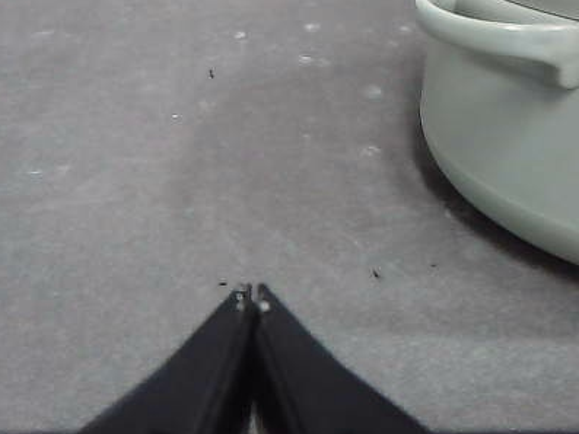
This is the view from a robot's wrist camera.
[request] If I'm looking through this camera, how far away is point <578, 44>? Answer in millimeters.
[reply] 240 mm
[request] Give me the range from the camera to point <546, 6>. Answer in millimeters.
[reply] 249 mm
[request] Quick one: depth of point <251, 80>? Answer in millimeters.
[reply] 495 mm
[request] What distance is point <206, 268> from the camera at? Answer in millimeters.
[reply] 323 mm
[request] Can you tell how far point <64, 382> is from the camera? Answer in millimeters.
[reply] 270 mm
